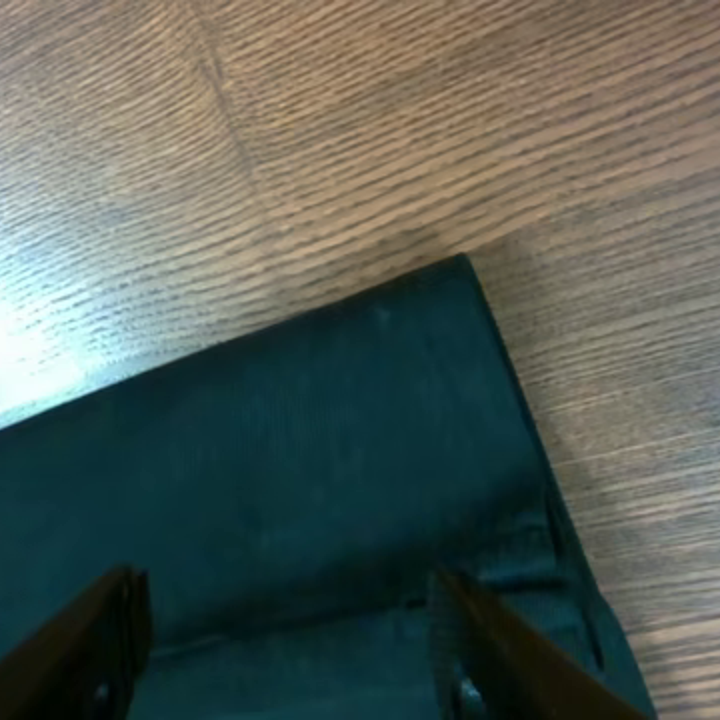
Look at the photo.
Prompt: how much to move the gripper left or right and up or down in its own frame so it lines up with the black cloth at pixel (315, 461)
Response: Right: 0.008 m, then down: 0.037 m.

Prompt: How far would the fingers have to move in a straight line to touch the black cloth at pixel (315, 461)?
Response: 0.099 m.

